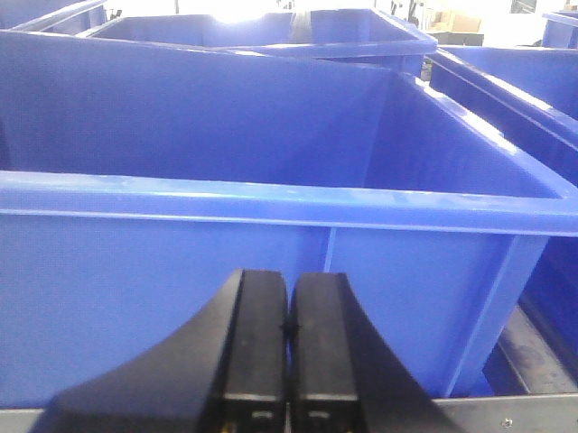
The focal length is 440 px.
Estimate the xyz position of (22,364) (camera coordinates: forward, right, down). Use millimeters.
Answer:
(273, -156, 102)

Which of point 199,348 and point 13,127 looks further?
point 13,127

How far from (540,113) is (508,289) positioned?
0.633 ft

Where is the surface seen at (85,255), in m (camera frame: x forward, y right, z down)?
(0.237, -0.102, 0.031)

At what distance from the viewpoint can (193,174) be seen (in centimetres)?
55.5

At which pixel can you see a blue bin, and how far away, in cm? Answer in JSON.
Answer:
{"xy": [181, 299], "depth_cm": 25.8}

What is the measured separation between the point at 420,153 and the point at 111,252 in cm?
30.8

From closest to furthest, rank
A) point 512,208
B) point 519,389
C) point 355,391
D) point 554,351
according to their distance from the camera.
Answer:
point 355,391, point 512,208, point 519,389, point 554,351

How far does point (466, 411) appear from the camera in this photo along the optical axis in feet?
1.006

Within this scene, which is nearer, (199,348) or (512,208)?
(199,348)

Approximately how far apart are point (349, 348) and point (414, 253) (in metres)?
0.178

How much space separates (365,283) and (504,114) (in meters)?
0.281

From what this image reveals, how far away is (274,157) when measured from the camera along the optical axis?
55.5 centimetres

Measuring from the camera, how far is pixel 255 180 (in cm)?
56.4

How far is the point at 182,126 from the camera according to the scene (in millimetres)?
529

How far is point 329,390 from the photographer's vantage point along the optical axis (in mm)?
72

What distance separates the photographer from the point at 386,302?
27.0cm

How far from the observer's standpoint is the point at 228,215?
0.219 meters
